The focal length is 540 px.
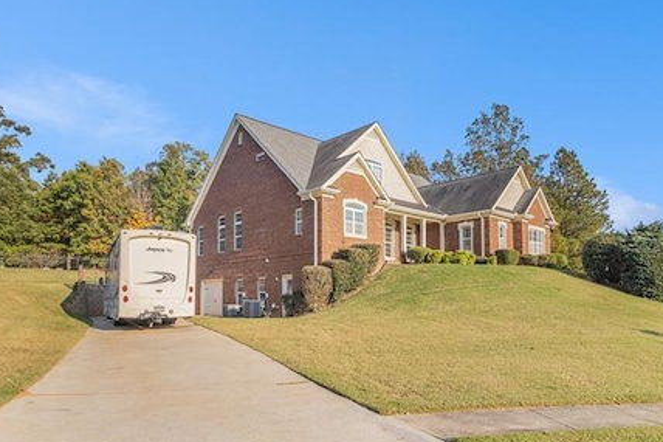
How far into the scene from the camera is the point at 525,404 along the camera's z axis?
25.7 ft

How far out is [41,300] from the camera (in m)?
27.0

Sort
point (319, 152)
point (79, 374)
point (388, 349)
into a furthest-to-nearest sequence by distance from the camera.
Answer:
1. point (319, 152)
2. point (388, 349)
3. point (79, 374)

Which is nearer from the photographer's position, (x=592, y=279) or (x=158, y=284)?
(x=158, y=284)

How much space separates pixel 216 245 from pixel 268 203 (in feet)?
17.7

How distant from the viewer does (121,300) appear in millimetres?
19082

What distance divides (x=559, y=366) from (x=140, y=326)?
55.2ft

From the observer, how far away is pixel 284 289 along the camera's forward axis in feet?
89.4

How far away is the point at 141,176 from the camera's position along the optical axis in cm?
7185

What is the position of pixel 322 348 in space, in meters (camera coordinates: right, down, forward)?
(-0.21, 3.22, 13.56)

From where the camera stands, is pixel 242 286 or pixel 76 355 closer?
pixel 76 355

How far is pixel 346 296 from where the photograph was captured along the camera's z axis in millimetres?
24676

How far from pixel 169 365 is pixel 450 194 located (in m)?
29.6

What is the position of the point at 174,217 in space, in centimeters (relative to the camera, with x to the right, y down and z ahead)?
(-1690, -25, 5929)

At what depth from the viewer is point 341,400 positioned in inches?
322

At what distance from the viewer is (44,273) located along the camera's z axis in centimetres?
3988

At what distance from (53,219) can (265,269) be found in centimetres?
3170

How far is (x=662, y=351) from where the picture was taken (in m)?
13.0

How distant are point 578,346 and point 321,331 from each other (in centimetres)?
743

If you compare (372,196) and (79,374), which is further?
(372,196)

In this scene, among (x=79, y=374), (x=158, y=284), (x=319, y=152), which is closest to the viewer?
(x=79, y=374)

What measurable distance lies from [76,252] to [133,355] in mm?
39112

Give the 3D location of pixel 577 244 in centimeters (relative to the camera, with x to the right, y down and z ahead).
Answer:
(2238, 214, 4888)
